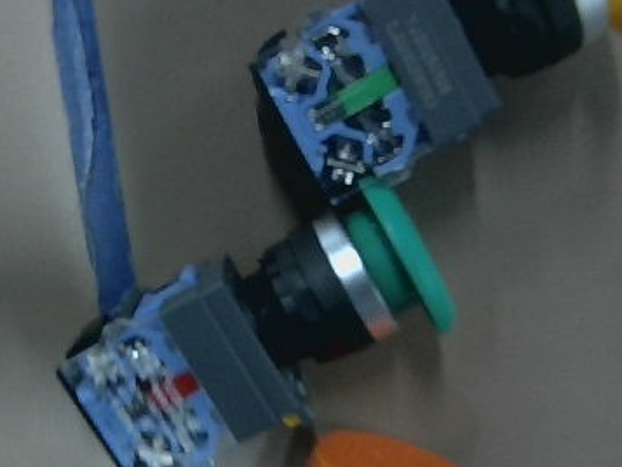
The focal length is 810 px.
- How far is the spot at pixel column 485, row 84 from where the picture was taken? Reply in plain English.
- 6.2 inches, roughly.
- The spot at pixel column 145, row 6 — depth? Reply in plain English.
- About 7.0 inches.
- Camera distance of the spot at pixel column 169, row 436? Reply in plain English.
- I'd estimate 6.5 inches.
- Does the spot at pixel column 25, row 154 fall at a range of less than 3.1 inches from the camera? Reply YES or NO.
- NO
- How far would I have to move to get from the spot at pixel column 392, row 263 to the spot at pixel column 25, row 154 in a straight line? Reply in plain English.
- It's about 3.4 inches.
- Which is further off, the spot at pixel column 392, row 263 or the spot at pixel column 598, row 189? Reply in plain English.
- My answer is the spot at pixel column 598, row 189.
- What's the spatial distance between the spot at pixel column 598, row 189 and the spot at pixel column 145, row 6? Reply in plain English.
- 4.4 inches or so.
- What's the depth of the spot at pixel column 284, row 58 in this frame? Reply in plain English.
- The spot at pixel column 284, row 58 sits about 6.1 inches away.
